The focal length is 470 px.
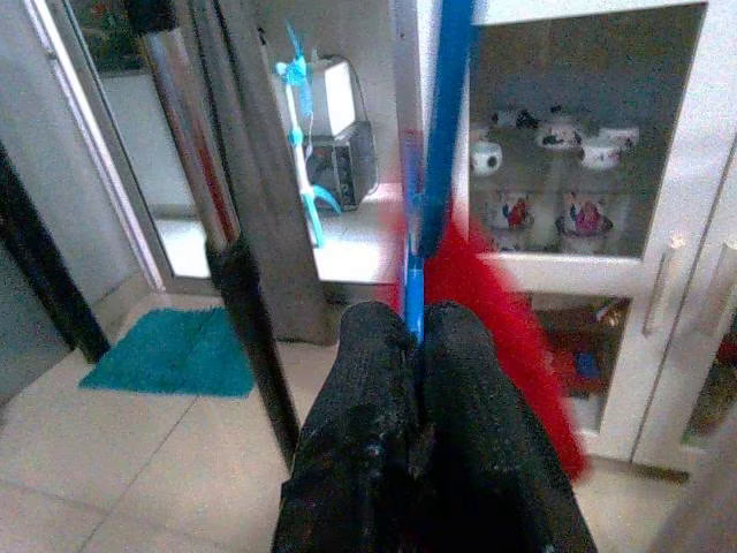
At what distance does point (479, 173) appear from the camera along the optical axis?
2.138 feet

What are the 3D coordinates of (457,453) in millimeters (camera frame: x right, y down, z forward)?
(11, 24, 60)

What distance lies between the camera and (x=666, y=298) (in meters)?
0.62

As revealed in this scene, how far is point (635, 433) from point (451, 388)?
0.86 m

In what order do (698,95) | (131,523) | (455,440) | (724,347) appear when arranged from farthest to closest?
(131,523)
(724,347)
(698,95)
(455,440)

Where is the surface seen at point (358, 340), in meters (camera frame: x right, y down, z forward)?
(-0.002, 0.011, 0.078)

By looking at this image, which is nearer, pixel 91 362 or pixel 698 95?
pixel 698 95

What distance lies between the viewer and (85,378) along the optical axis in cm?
120.9

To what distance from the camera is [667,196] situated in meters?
0.56

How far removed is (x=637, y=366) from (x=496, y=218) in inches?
12.27

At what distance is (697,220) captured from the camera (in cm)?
56.2

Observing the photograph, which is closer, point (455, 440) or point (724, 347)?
point (455, 440)

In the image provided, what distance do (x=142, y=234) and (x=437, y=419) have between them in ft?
4.92

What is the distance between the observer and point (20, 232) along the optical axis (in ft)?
3.58

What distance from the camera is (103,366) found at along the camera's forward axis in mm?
1232

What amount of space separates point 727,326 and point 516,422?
0.72m

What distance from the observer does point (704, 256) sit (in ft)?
1.89
